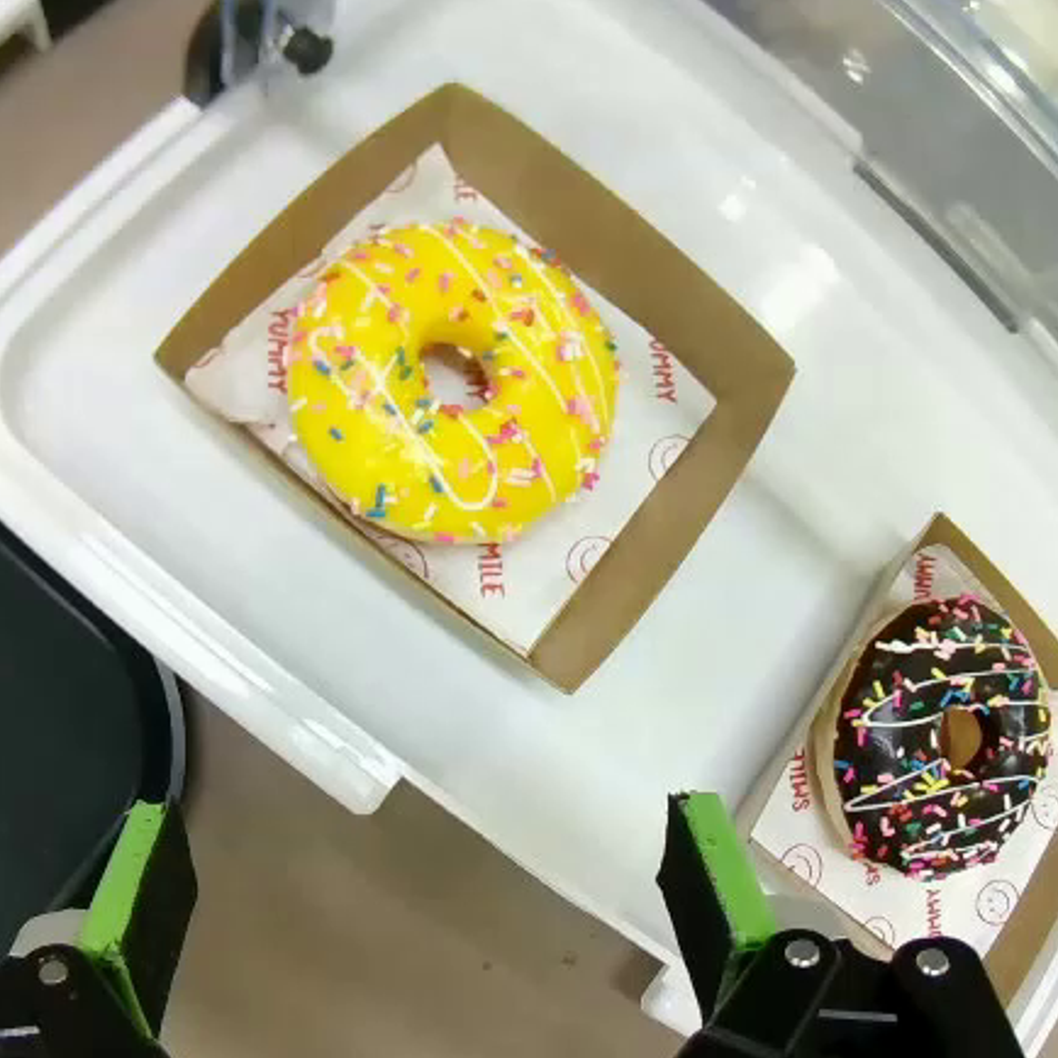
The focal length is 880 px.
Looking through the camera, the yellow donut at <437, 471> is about 22.4 centimeters away.
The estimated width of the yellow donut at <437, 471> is 9.0 centimeters.
